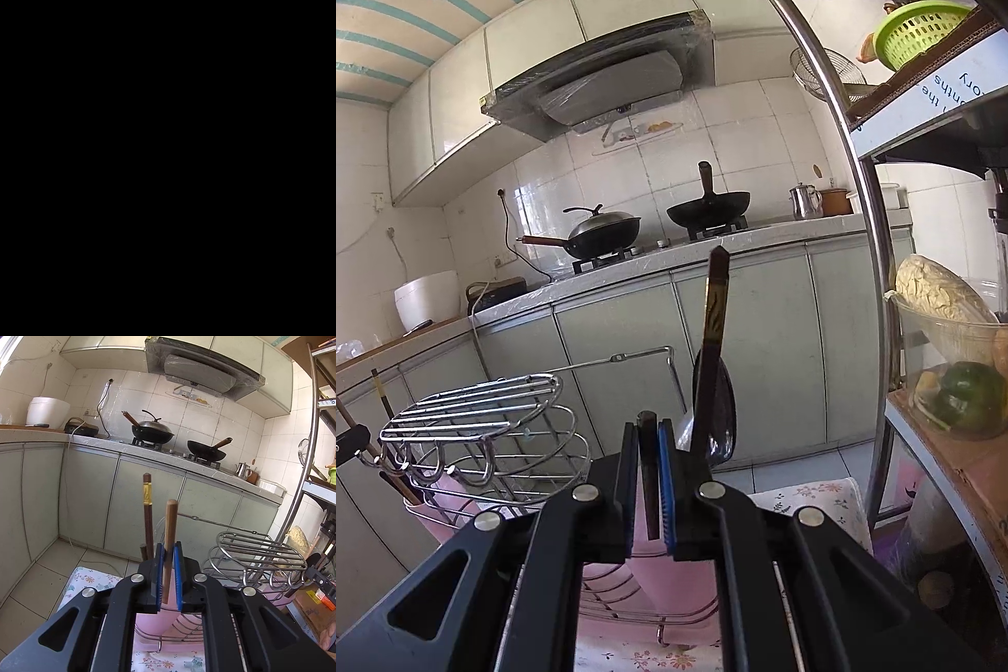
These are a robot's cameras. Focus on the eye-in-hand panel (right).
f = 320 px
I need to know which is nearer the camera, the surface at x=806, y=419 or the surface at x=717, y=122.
The surface at x=806, y=419
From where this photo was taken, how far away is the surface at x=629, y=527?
About 6.8 cm
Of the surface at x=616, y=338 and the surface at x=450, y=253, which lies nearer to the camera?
The surface at x=616, y=338
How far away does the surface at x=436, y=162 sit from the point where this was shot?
About 100.7 cm
